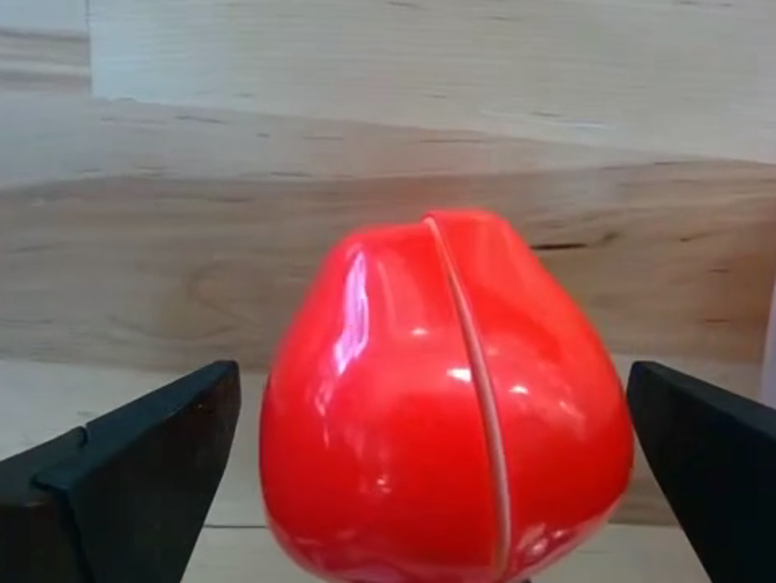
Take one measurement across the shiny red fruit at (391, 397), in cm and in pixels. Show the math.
Real size ≈ 5.8 cm
Edge pixels: (263, 397), (625, 397)
Size in the image = 625 − 263 = 362 px
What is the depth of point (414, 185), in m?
0.108
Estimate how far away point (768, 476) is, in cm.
7.3
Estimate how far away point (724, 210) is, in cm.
11.2
